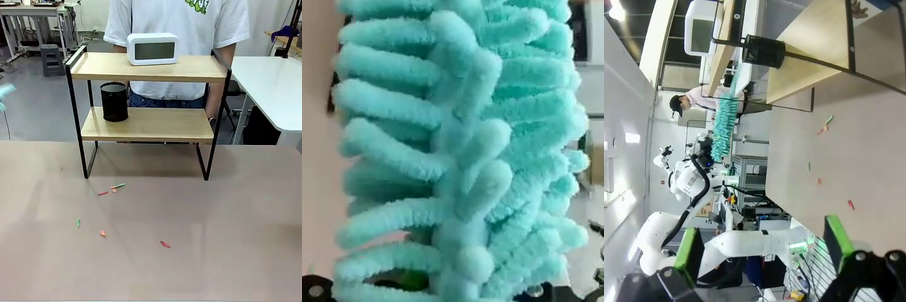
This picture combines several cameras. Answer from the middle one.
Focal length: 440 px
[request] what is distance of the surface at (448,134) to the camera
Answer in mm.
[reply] It's 98 mm away.
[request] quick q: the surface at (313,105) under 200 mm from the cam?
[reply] no
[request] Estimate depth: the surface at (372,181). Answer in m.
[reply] The depth is 0.102 m.
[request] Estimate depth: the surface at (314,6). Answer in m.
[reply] Estimated at 0.498 m.
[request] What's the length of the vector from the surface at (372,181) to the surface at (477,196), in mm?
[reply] roughly 26 mm
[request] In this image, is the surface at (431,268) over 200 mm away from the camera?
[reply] no
